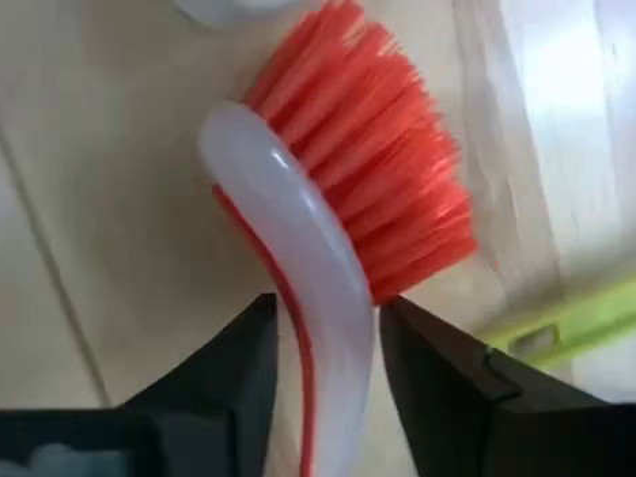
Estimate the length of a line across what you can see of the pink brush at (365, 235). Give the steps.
True span ≈ 4.7 cm
Edges: (268, 264), (469, 205)
Span in pixels = √((469 − 268)² + (264 − 205)²) = 209 px
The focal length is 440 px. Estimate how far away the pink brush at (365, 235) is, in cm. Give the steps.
Distance = focal length × true span ÷ span in pixels = 440 × 4.7 ÷ 209 = 9.9 cm
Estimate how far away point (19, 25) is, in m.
0.093
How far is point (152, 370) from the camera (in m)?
0.109
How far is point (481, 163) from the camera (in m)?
0.132
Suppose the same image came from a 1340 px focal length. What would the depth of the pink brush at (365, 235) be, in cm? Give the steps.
Distance = focal length × true span ÷ span in pixels = 1340 × 4.7 ÷ 209 = 30.1 cm
